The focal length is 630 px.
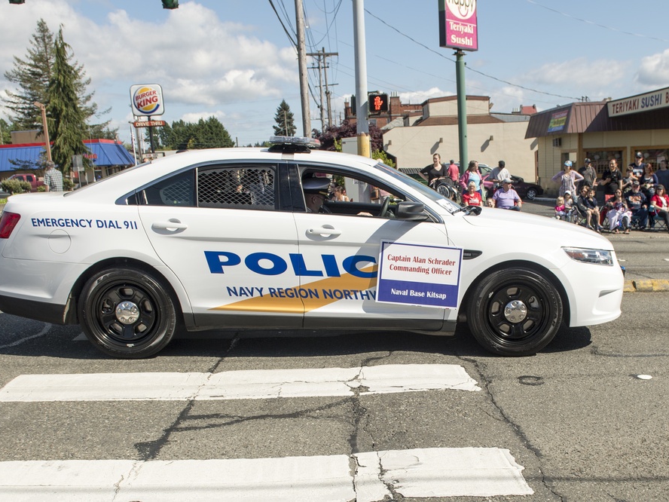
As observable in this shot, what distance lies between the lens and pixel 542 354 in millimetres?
5276

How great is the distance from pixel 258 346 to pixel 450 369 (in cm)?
175

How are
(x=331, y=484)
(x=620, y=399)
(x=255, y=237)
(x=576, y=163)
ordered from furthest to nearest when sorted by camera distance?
1. (x=576, y=163)
2. (x=255, y=237)
3. (x=620, y=399)
4. (x=331, y=484)

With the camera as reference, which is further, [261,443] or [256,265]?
[256,265]

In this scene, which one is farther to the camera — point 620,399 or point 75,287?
point 75,287

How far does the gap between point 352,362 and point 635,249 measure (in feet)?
30.8

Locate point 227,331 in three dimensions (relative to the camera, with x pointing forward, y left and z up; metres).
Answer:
(6.10, 1.03, -0.78)

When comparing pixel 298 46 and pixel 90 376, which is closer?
pixel 90 376

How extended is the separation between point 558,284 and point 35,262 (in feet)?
13.9

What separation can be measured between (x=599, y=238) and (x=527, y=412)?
199cm

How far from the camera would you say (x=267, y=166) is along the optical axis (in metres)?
5.21

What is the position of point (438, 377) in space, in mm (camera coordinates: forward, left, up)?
(4696, -771, -939)

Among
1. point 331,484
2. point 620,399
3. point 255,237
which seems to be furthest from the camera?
point 255,237

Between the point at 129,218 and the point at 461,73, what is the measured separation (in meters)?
11.7

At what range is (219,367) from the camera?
5.05 meters

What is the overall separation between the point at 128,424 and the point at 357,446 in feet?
4.79

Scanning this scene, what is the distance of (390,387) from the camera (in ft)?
14.7

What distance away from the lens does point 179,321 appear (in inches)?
206

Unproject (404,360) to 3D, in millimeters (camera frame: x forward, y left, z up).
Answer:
(5122, -572, -890)

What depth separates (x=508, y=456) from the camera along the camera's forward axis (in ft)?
11.4

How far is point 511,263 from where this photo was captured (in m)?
5.08

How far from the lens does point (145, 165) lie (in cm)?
532

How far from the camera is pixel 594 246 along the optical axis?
17.0ft
